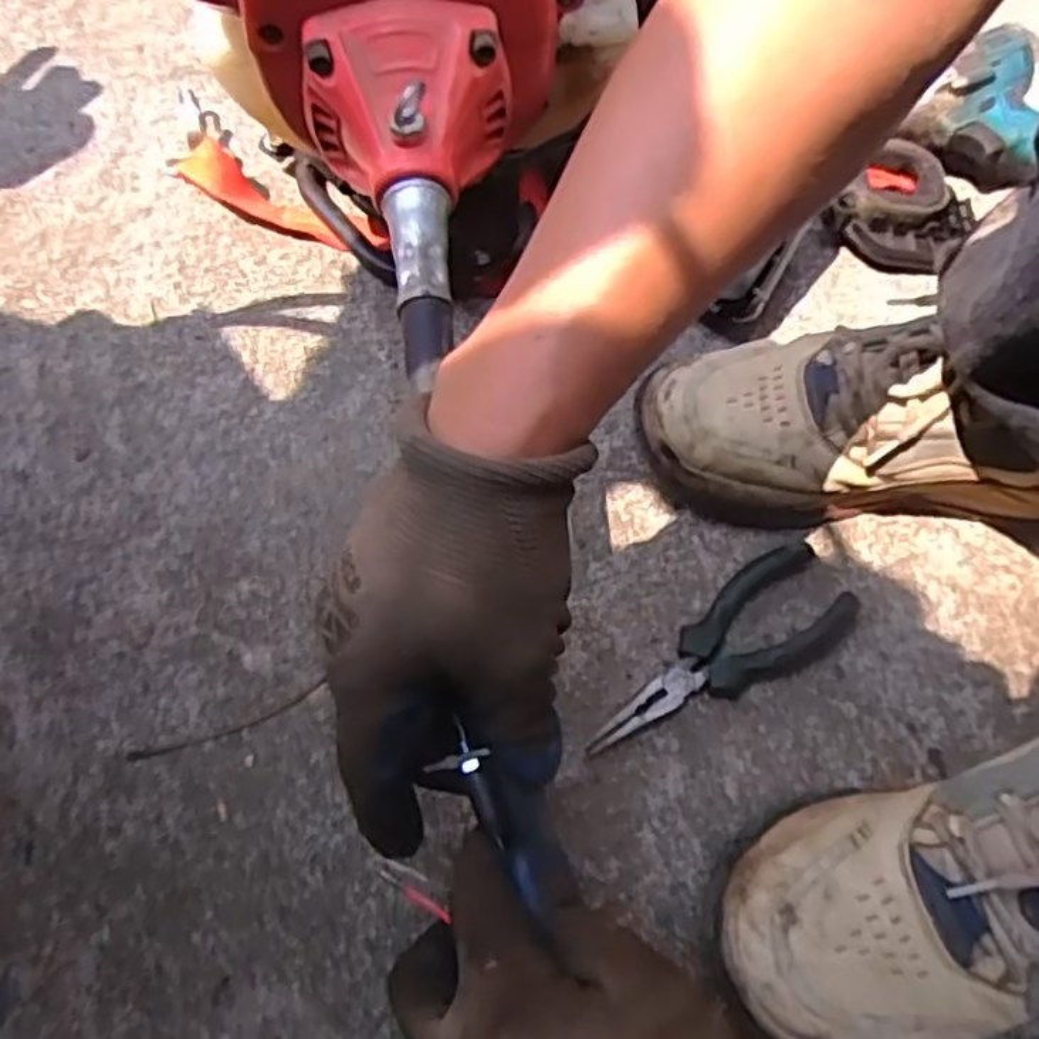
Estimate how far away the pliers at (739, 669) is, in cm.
45.1
